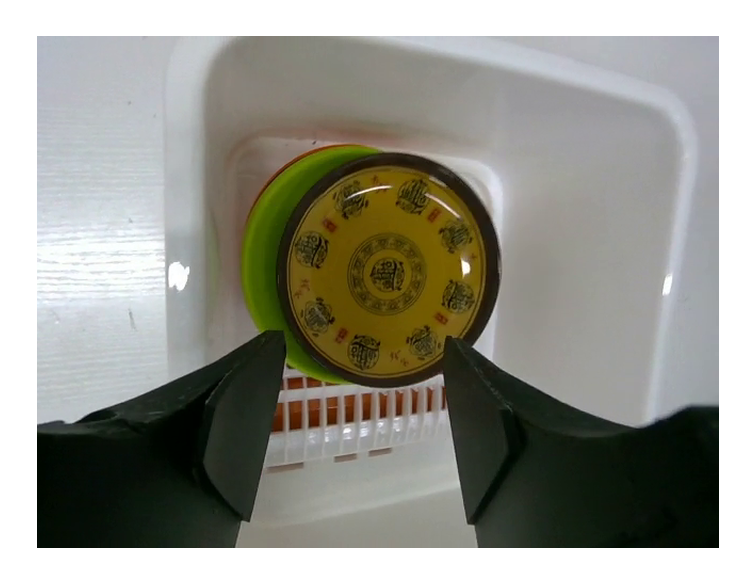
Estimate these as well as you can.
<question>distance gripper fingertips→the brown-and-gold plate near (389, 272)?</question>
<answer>Close to 0.139 meters.</answer>
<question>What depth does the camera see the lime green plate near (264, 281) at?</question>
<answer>I'd estimate 0.251 meters.</answer>
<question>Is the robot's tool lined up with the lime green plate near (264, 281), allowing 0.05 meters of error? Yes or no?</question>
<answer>No.</answer>
